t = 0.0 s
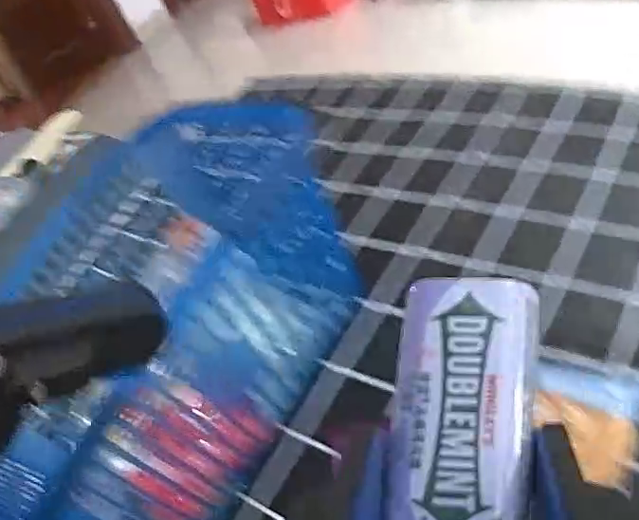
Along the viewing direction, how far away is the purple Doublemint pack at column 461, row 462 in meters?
0.10 m
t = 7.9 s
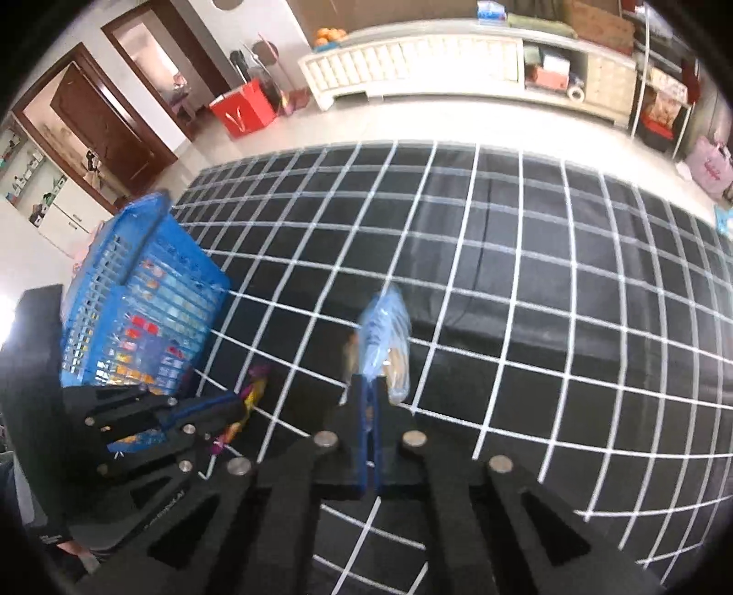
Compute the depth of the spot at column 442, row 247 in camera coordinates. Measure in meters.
0.23 m
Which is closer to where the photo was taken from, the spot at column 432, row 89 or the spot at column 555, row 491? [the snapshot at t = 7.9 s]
the spot at column 555, row 491
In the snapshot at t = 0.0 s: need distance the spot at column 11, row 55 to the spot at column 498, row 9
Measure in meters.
3.00 m
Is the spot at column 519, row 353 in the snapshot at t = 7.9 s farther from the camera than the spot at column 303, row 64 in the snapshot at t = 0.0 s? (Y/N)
N
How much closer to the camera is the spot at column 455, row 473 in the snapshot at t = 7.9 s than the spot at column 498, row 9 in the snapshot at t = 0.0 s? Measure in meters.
1.42 m
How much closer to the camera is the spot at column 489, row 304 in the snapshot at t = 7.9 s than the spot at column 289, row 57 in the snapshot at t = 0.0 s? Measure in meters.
1.60 m
